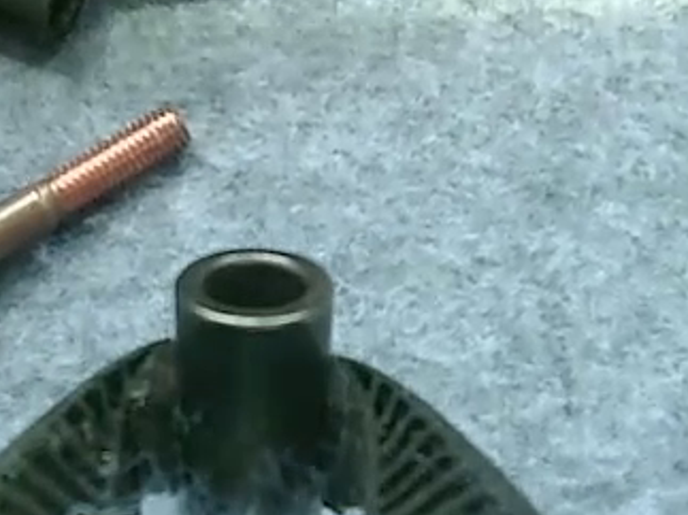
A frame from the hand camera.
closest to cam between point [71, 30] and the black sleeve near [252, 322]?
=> the black sleeve near [252, 322]
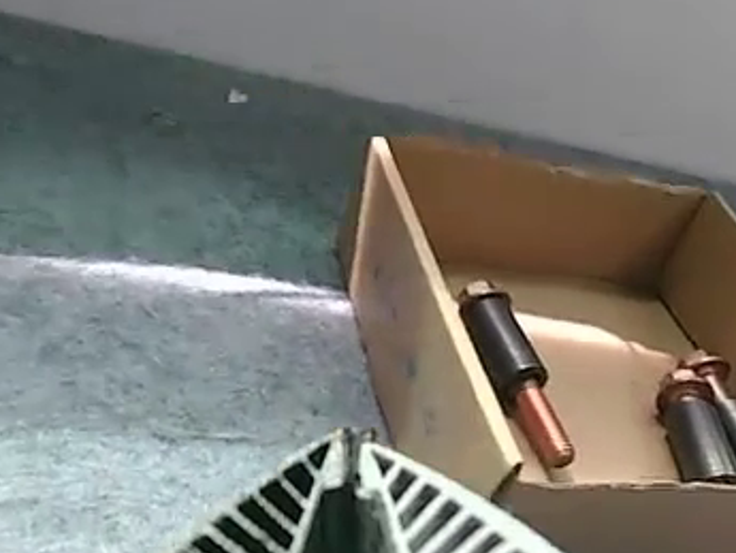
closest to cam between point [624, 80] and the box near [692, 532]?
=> the box near [692, 532]
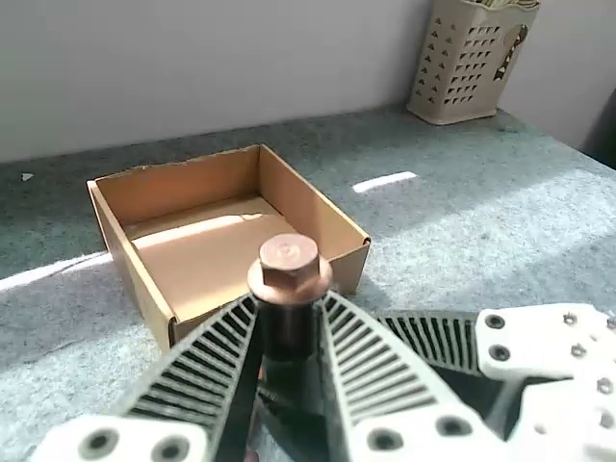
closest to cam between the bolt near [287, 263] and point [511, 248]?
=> the bolt near [287, 263]
